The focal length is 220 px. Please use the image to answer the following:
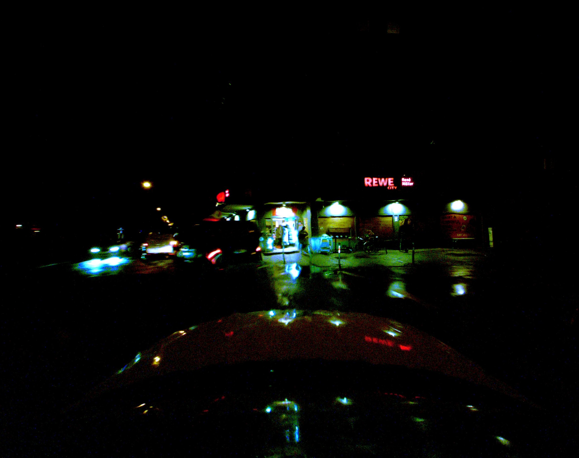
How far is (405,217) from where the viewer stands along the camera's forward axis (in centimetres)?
1535

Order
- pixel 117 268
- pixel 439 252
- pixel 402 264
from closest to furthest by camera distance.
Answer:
pixel 402 264, pixel 117 268, pixel 439 252

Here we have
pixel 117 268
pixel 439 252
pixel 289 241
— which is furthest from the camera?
pixel 289 241

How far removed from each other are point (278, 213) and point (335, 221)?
4.10 m

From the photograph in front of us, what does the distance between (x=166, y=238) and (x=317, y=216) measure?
10676mm

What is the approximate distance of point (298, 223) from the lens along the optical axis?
15829 millimetres

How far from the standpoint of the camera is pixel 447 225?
51.0ft

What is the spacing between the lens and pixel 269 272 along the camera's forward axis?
50.3ft

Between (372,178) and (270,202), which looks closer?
(372,178)

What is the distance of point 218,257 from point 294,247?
1079cm

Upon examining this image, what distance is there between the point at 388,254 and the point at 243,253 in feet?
28.3

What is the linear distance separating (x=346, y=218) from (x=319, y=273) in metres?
4.16

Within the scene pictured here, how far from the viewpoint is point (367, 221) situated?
49.7 feet

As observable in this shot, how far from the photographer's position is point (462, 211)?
15.6m

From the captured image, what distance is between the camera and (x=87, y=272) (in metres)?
9.61

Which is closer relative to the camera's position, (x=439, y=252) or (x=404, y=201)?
(x=439, y=252)

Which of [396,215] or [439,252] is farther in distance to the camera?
[396,215]

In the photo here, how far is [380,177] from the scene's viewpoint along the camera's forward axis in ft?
50.4

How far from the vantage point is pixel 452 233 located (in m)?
15.6

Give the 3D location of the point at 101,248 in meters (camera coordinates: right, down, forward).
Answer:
(-16.02, 1.73, 18.05)

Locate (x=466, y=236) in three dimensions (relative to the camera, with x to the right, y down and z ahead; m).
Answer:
(12.45, 0.65, 15.57)

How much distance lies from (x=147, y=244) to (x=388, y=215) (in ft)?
54.5

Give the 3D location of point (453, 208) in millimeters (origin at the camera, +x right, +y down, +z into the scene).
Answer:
(11553, -1373, 15645)
